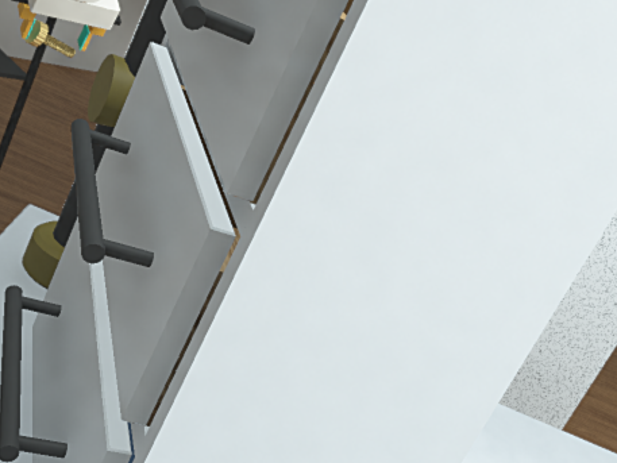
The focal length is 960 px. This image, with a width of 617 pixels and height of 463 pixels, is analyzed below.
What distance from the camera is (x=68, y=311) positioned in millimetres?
630

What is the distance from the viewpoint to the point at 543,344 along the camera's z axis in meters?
1.315

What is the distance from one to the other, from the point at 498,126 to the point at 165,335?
17.6 centimetres

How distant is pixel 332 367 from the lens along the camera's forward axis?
1.470 ft

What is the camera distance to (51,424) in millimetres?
580

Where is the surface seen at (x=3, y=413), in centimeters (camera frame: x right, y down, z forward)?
(-16.4, 9.8, 53.5)

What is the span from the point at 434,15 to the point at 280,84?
2.72 inches

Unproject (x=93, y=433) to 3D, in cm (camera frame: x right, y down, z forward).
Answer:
(-10.7, 10.2, 49.3)

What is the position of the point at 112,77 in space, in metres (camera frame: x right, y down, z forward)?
(-0.148, -0.117, 0.742)

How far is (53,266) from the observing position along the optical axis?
0.796m

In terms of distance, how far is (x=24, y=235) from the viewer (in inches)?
34.25

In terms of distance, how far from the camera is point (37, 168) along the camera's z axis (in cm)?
250.9

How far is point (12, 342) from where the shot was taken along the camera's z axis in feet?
1.943

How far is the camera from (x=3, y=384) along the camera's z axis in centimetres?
55.8
